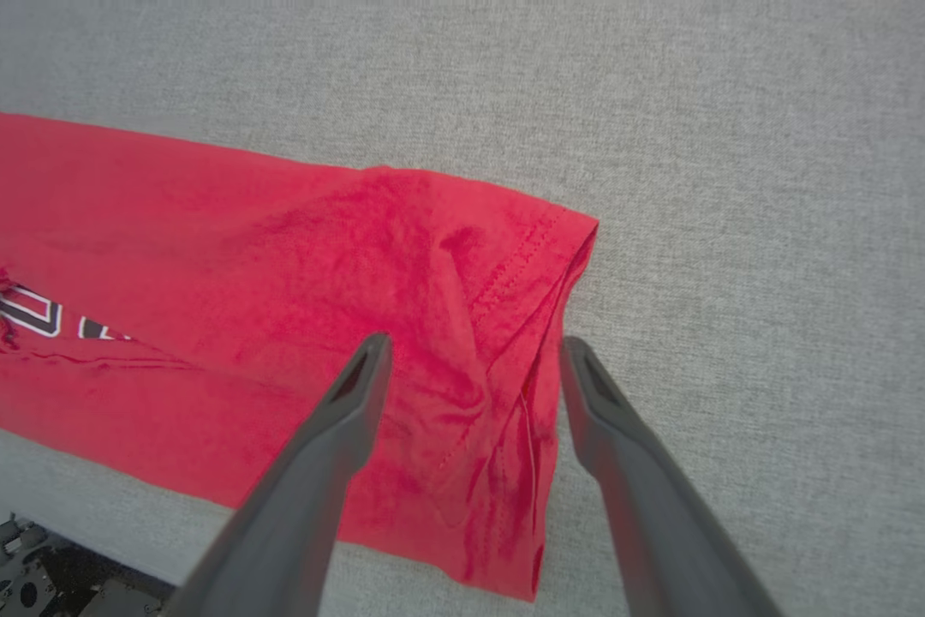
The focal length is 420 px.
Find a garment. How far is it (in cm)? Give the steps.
Position in the image: (253, 258)
Endpoints: (198, 497), (255, 153)
Apparent span = sqrt((255 - 198)^2 + (497 - 153)^2) = 349 px
Actual span ≈ 15.3 cm
Distance from the camera = focal length * actual span / apparent span = 420 * 15.3 / 349 = 18.4 cm
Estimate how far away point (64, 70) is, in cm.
23.3
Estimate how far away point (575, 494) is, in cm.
15.0
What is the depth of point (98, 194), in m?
0.200
